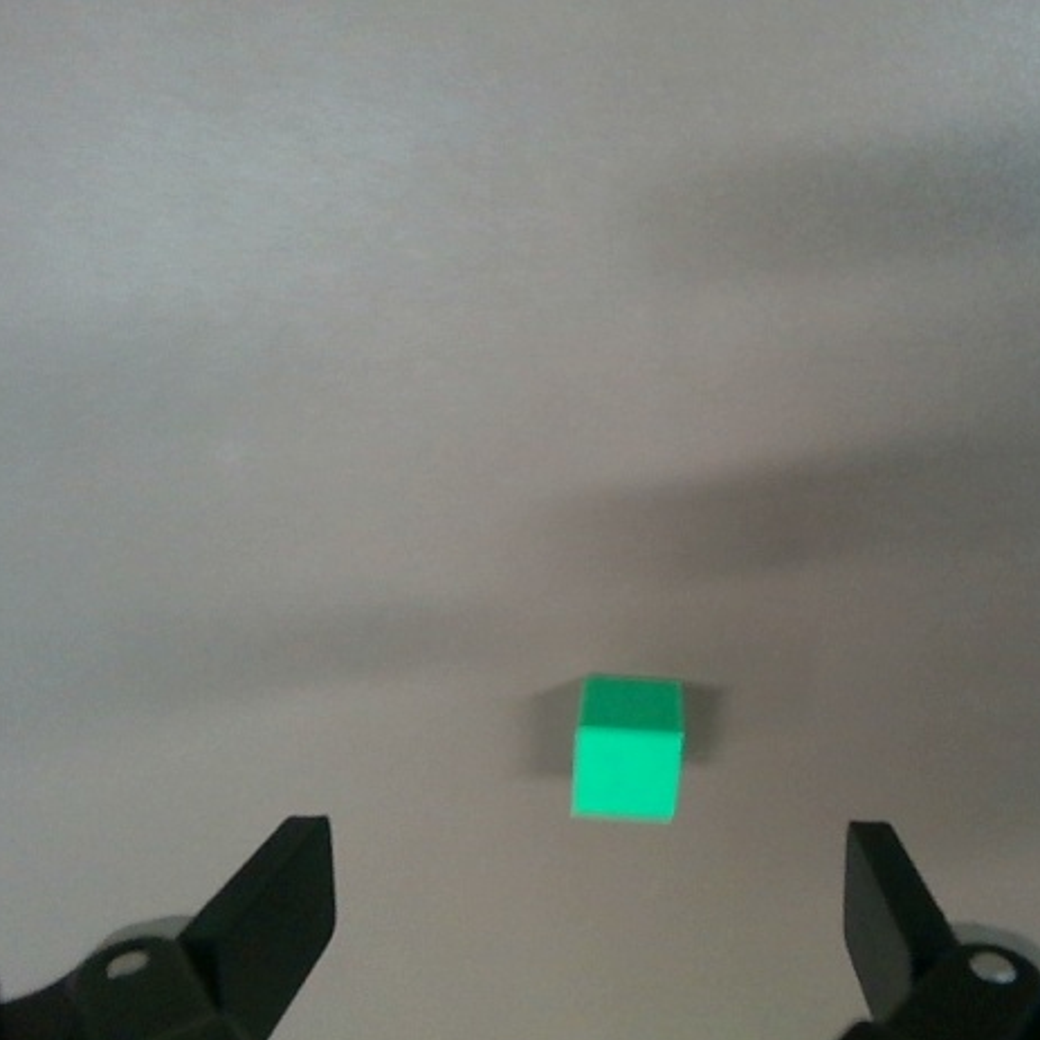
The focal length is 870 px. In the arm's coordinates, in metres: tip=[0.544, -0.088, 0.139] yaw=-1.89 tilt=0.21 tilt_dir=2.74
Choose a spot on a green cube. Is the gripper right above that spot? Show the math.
Green cube: pixel (630, 717)
Where the gripper would land: (620, 621)
Gap right in the image ~ 0.003 m
Gap up in the image ~ -0.025 m
Image right, in the arm's axes = (cos(yaw), sin(yaw)) = (cos(-1.89), sin(-1.89)) = (-0.314, -0.949)
Image up, in the arm's axes = (-sin(yaw), cos(yaw)) = (0.949, -0.314)
Move = gap right * image right + gap up * image up = 0.003 * (-0.314, -0.949) + (-0.025) * (0.949, -0.314) = (-0.025, 0.005) m
Target = tip + move = (0.544, -0.088) + (-0.025, 0.005) = (0.519, -0.083) m
Length of the move = sqrt((-0.025)**2 + 0.005**2) = 0.025 m
Lined up (within 0.02 m)? 0.025 >= 0.02, so no
